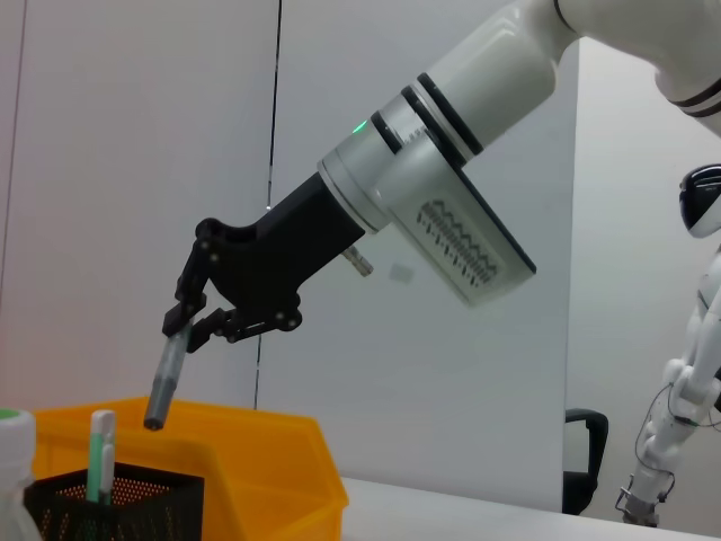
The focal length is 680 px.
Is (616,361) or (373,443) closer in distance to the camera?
(373,443)

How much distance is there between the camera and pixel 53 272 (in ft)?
2.007

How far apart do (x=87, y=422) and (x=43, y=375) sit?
0.082 metres

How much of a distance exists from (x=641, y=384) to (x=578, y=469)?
1.411 feet

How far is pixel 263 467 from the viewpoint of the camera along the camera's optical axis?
0.561m

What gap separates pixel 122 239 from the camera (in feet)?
2.250

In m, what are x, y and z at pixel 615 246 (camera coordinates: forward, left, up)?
(2.396, -0.910, 0.094)

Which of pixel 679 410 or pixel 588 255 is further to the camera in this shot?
pixel 588 255

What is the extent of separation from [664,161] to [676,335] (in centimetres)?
59.3

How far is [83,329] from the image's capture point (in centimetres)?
64.5

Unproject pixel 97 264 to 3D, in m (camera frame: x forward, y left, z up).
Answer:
(0.657, 0.243, 0.009)

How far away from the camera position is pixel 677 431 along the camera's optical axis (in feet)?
5.482

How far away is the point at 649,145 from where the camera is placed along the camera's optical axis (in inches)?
94.03

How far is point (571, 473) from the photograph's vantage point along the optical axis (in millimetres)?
2068

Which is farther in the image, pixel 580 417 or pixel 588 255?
pixel 588 255

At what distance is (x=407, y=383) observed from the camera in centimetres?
84.1

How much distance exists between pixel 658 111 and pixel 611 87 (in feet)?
0.589
